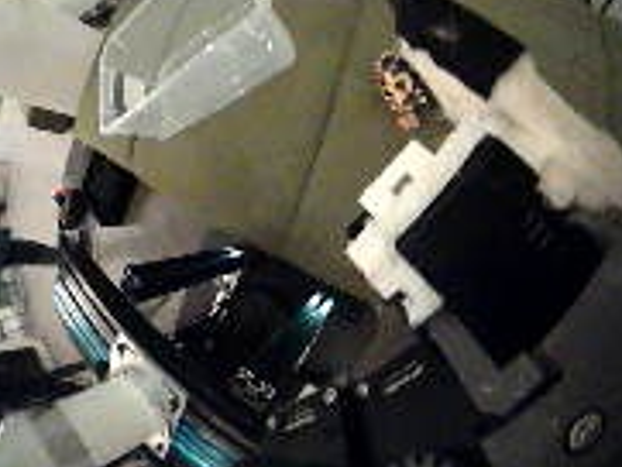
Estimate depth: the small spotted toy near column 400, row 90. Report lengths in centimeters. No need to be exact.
Around 34 centimeters
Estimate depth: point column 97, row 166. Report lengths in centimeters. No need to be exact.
Around 127 centimeters
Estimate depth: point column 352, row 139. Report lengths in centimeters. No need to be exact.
Around 45 centimeters
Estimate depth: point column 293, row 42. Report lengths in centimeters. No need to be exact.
Around 45 centimeters
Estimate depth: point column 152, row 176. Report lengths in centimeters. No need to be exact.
Around 62 centimeters
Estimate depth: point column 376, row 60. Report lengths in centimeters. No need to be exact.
Around 42 centimeters
